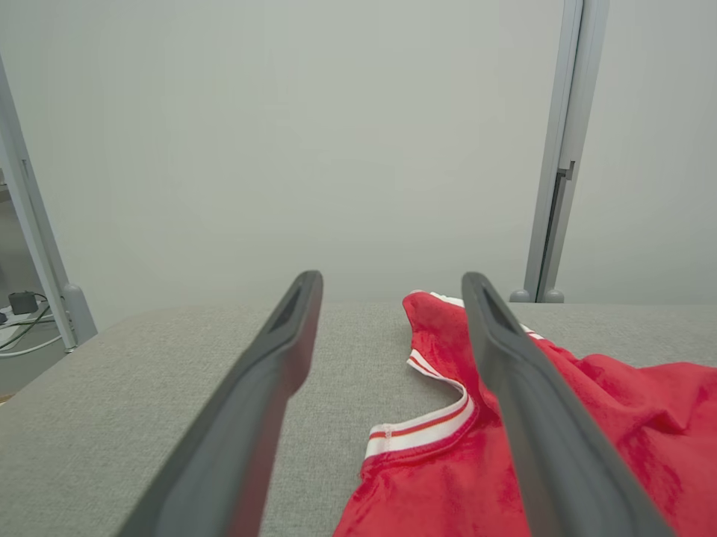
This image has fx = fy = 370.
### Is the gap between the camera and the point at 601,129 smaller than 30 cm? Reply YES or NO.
NO

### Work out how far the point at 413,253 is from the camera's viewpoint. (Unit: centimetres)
74.3 cm

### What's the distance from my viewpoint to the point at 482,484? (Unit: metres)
0.212 m

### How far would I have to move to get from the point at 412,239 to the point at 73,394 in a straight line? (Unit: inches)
21.7 in

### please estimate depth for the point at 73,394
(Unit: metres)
0.359 m

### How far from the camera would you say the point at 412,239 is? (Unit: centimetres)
72.9 cm

